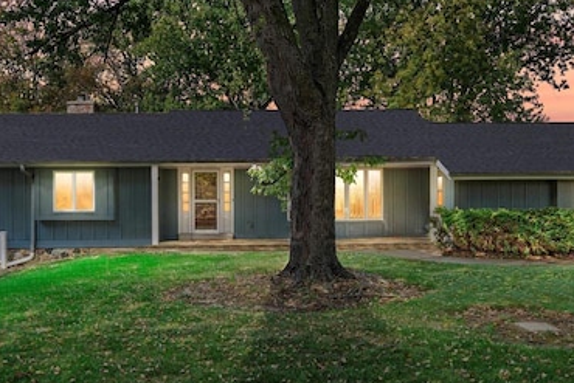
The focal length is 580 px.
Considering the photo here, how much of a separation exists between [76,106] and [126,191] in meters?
6.23

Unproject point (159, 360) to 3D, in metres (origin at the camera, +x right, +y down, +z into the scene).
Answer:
(-1.42, 1.87, 6.36)

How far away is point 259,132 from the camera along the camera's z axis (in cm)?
2040

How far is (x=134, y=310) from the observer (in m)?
8.93

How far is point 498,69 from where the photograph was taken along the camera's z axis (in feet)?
89.1

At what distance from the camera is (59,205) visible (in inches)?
715

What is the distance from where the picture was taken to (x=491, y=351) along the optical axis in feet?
21.1

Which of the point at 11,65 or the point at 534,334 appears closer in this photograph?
the point at 534,334

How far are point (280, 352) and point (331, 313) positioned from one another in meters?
2.08

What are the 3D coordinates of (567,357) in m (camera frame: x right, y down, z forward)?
(3.00, 1.78, 6.18)

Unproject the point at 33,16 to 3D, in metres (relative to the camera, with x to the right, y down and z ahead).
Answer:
(-5.23, -3.61, 11.97)

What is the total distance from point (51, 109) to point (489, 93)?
26.2 m

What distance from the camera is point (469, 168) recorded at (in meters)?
18.3

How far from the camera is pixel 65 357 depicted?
6548 millimetres

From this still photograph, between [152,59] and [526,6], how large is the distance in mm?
19959

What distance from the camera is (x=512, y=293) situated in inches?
388

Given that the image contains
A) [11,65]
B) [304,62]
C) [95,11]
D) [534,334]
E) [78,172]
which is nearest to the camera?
[534,334]

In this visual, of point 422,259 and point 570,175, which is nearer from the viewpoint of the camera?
point 422,259

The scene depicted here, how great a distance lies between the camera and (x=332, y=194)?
10256 millimetres

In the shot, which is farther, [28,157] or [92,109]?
[92,109]

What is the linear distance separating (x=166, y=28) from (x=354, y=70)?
10.4 metres

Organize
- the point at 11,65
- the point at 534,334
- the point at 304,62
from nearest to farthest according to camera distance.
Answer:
1. the point at 534,334
2. the point at 304,62
3. the point at 11,65

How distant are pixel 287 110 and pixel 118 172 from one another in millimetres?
9973
